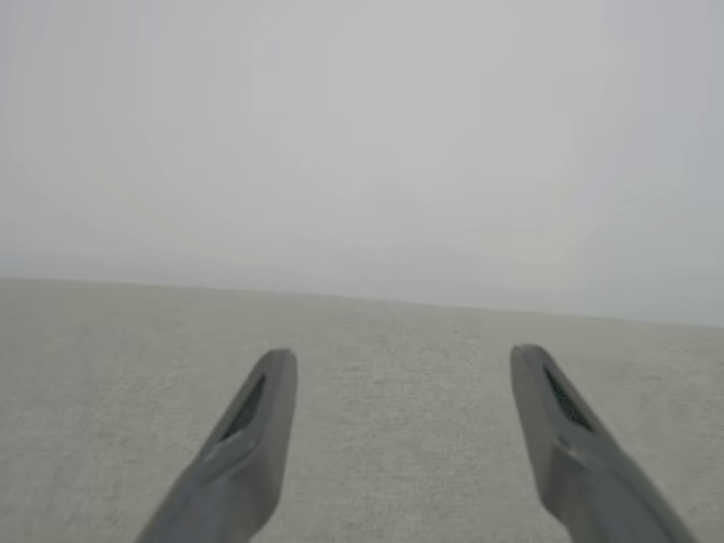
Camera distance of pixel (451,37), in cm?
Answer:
47.2cm
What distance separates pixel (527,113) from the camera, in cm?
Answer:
50.9cm
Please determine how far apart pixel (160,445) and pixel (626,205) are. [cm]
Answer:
51.6cm
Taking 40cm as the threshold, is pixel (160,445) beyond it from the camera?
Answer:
No
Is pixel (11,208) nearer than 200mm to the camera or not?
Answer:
No
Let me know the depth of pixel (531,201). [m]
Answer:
0.551m
